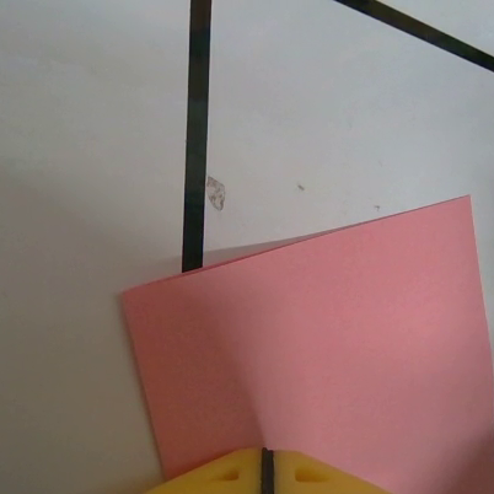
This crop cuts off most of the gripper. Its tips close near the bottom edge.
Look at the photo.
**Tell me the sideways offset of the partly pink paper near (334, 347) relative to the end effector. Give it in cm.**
right 1.4 centimeters

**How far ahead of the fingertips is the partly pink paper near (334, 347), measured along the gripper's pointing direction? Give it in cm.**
2.0 centimeters

